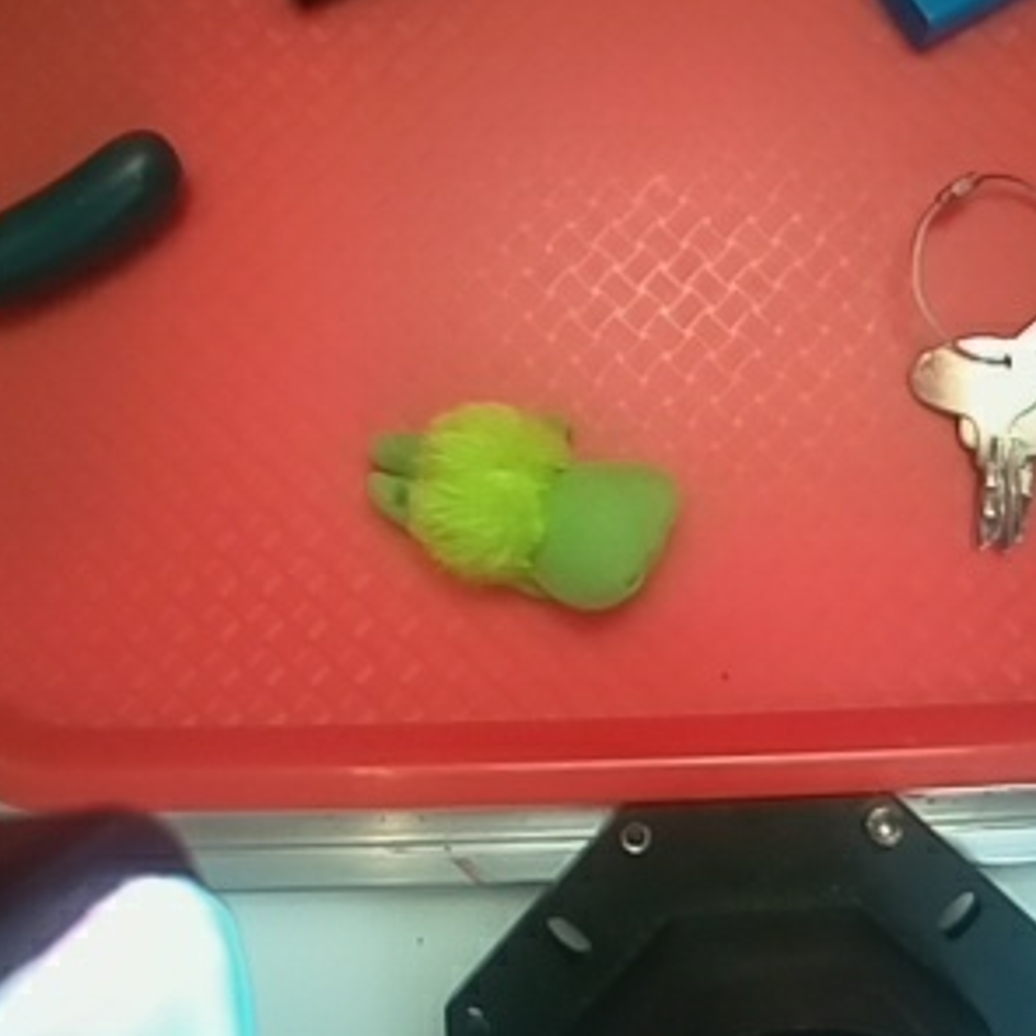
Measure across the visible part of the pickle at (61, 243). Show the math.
True span ≈ 2.2 cm
Edges: (33, 194), (81, 276)
Apparent span = √((81 − 33)² + (276 − 194)²) = 95 px
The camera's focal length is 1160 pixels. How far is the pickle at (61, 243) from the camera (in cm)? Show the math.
Depth = focal length × true span ÷ apparent span = 1160 × 2.2 ÷ 95 = 26.9 cm
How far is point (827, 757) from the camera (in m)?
0.276
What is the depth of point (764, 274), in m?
0.298
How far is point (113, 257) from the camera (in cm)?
29.5
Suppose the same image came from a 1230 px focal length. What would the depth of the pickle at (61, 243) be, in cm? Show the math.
Depth = focal length × true span ÷ apparent span = 1230 × 2.2 ÷ 95 = 28.5 cm
